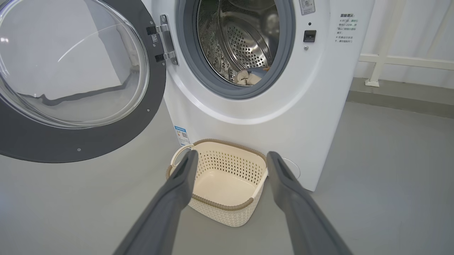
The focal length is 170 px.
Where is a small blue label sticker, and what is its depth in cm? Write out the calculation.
Location: (181, 135)
Endpoints: (178, 126), (186, 145)
Apparent size = sqrt((186 - 178)^2 + (145 - 126)^2) = 21 px
Actual size: about 8.7 cm
Depth = focal length * actual size / apparent size = 170 * 8.7 / 21 = 70.4 cm
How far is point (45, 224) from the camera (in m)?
0.518
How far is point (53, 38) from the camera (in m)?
0.322
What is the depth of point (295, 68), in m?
0.372
